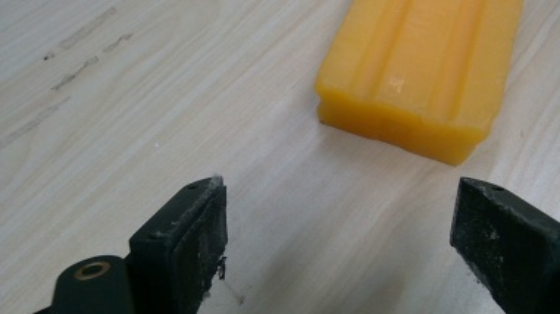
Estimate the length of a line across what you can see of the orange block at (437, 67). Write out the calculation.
Real size ≈ 6.9 cm
Edges: (334, 37), (503, 87)
Size in pixels = √((503 - 334)² + (87 - 37)²) = 176 px
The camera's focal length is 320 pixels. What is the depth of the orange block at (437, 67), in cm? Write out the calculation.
Depth = focal length · real size / size in pixels = 320 · 6.9 / 176 = 12.5 cm
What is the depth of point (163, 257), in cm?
6.3
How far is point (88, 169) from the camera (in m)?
0.154
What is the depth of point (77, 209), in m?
0.146
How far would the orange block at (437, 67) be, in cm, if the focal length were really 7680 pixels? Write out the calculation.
Depth = focal length · real size / size in pixels = 7680 · 6.9 / 176 = 301.1 cm
